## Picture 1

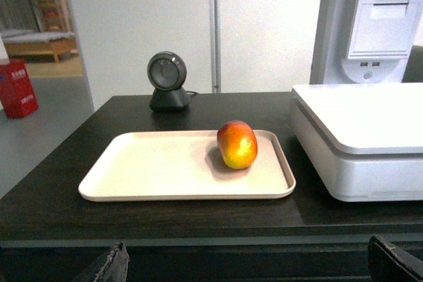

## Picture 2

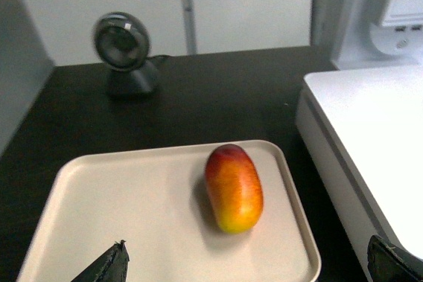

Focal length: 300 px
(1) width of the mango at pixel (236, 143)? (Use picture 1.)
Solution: 2.3 in
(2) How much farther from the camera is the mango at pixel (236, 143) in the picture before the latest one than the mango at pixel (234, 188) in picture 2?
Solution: 5.2 in
